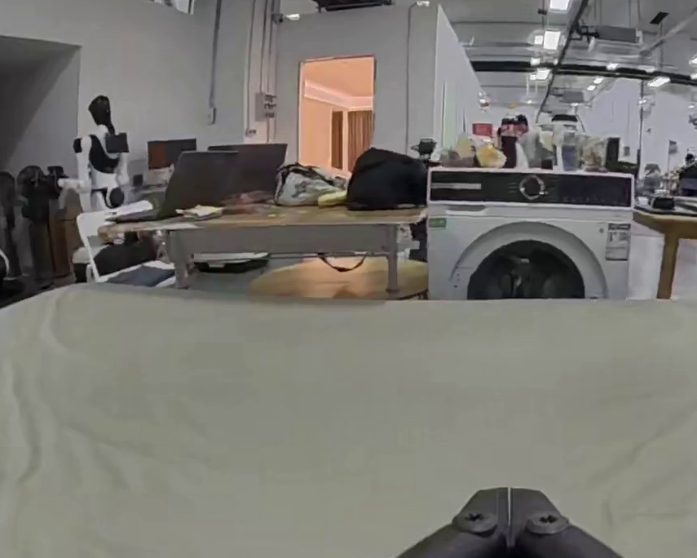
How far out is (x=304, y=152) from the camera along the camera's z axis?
668.1cm

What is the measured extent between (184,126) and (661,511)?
6375 mm

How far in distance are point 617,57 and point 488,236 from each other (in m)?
7.71

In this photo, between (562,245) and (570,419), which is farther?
(562,245)

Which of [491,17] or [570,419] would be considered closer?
[570,419]

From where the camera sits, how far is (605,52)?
654.7cm

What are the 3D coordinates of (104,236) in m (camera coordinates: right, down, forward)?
(-0.762, -0.128, 1.340)

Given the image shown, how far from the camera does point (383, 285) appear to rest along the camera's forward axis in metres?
1.59

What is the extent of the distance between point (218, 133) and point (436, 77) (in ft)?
9.89

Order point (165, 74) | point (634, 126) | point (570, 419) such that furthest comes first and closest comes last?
point (634, 126), point (165, 74), point (570, 419)

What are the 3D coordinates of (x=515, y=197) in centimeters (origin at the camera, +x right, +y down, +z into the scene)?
(44.6, -22.5, 119.0)

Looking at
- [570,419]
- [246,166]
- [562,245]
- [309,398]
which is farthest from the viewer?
[246,166]

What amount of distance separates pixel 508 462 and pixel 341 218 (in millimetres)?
843

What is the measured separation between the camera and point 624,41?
626.0 cm

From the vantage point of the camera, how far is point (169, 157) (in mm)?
5198

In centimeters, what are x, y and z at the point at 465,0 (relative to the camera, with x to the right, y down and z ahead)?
(166.2, -480.0, 690.7)

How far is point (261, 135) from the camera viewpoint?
6291mm

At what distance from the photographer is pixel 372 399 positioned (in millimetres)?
567

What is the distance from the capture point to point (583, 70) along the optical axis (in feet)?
21.29

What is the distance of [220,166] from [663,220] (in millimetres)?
1334

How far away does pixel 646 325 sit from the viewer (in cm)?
71.2

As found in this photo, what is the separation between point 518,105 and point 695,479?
7877 millimetres

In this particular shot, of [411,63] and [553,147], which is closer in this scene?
[553,147]
